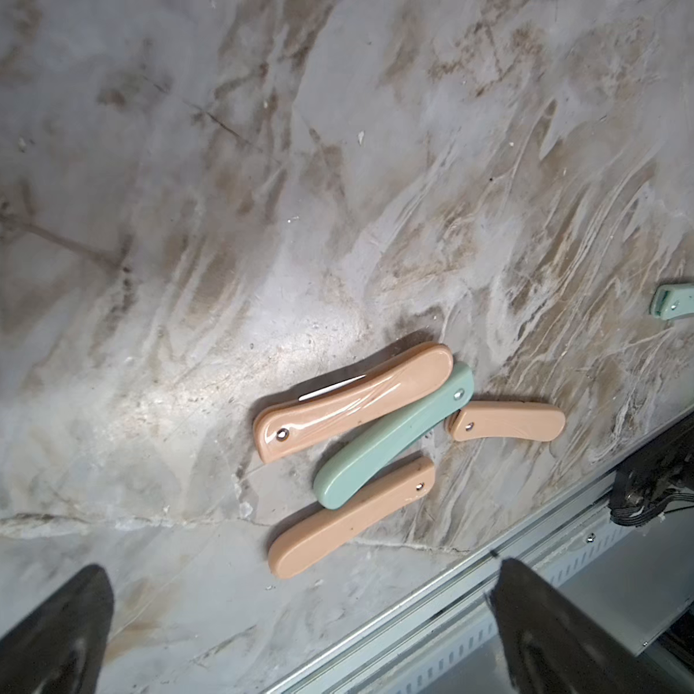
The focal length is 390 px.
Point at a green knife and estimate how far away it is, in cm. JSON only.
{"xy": [373, 449], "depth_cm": 18.5}
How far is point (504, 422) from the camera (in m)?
0.223
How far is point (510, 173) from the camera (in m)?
0.171
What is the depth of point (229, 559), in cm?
18.6
